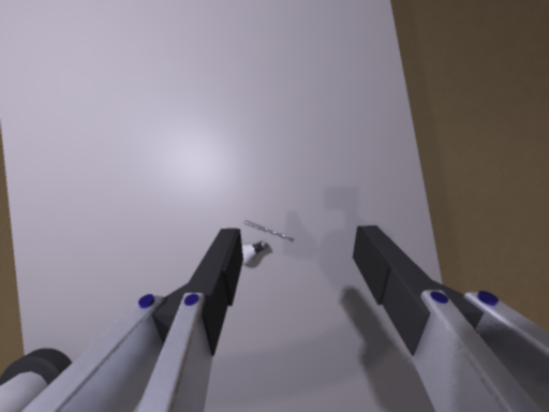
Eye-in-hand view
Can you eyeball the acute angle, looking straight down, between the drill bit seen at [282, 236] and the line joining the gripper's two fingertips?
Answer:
~22 degrees.
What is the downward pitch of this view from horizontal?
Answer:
~88 degrees.
